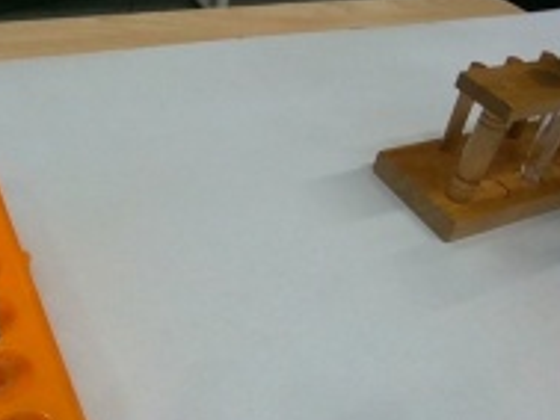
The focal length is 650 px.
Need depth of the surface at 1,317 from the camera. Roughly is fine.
Around 0.20 m.
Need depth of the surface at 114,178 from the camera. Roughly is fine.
Around 0.34 m.
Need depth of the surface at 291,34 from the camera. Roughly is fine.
Around 0.57 m.
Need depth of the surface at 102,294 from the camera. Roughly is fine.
Around 0.28 m.
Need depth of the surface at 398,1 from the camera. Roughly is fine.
Around 0.68 m.
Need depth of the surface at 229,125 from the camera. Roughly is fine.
Around 0.40 m.
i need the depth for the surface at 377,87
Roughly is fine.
Estimated at 0.48 m.
